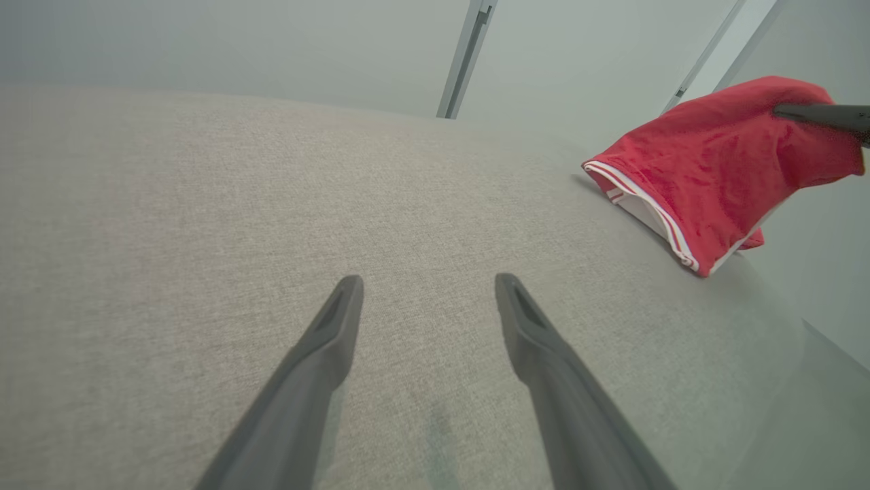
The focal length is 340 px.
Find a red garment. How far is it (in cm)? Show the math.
Position in the image: (714, 162)
Opposite edges: (686, 102), (765, 217)
Apparent size = √((765 - 686)² + (217 - 102)²) = 140 px
Actual size ≈ 14.1 cm
Distance from the camera = focal length × actual size / apparent size = 340 × 14.1 / 140 = 34.2 cm
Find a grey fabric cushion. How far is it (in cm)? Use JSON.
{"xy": [198, 205], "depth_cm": 18.3}
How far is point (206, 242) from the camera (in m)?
0.17
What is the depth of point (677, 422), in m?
0.20
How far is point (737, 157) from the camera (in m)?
0.33
